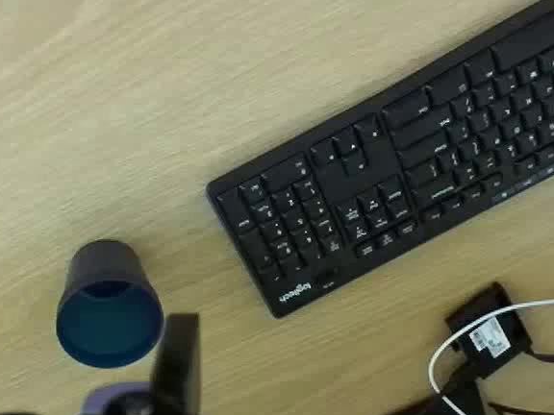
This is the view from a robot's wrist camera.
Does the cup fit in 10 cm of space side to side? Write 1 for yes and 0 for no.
1
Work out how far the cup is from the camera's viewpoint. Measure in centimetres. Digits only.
52
